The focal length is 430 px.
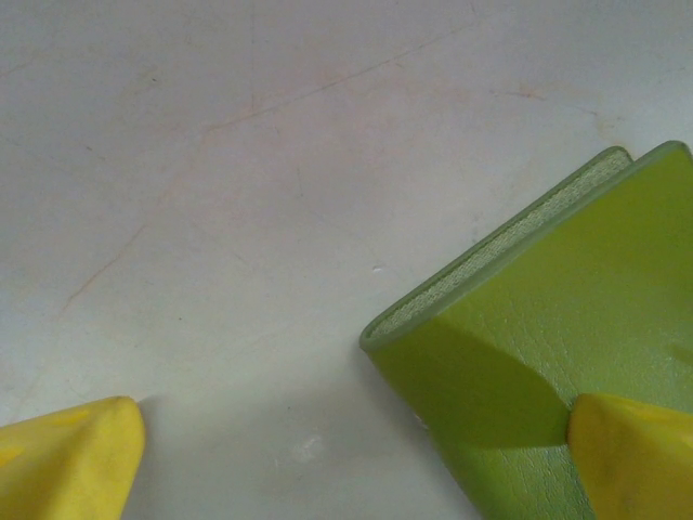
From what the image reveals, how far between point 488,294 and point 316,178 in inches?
1.74

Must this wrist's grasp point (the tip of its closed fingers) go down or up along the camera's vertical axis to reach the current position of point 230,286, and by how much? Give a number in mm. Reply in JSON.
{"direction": "up", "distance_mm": 29}

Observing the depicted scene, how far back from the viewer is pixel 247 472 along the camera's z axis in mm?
103

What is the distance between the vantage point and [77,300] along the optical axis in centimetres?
9.5

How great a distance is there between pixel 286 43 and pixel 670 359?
0.351 ft

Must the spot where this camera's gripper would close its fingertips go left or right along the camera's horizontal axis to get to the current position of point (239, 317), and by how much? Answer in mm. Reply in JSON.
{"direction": "left", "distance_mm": 26}

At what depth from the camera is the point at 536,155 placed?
98 mm

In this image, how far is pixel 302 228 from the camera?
96 mm

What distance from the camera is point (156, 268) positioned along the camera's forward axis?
9.5 cm

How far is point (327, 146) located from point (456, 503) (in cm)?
9.4

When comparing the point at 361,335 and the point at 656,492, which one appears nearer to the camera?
the point at 656,492

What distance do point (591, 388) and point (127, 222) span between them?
0.107m

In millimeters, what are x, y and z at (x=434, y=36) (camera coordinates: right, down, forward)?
(19, -49, 93)

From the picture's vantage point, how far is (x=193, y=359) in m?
0.098

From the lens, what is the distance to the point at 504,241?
95 mm

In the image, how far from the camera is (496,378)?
3.43 inches

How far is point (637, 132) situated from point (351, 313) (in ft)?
0.260

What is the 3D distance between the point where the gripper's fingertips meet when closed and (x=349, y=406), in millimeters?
9

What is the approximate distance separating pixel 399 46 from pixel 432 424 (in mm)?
82

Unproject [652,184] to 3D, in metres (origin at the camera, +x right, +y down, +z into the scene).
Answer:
(0.061, -0.015, 0.085)

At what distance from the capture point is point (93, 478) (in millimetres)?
80

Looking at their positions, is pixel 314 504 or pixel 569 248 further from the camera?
pixel 314 504

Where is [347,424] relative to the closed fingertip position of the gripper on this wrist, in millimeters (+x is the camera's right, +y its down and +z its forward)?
(-2, 5, 9)

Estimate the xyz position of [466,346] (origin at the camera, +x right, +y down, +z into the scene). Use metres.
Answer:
(0.024, 0.017, 0.085)
